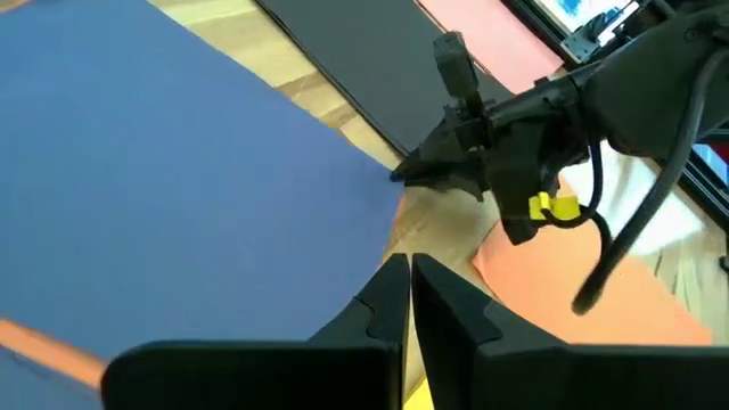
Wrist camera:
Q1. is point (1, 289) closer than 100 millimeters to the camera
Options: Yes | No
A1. No

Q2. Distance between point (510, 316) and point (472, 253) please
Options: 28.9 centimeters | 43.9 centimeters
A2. 28.9 centimeters

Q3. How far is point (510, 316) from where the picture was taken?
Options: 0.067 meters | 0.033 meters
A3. 0.067 meters

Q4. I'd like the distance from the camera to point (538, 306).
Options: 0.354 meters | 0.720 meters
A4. 0.354 meters

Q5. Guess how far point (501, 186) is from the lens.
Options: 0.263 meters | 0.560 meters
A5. 0.263 meters

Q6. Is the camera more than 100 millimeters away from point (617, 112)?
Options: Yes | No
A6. Yes

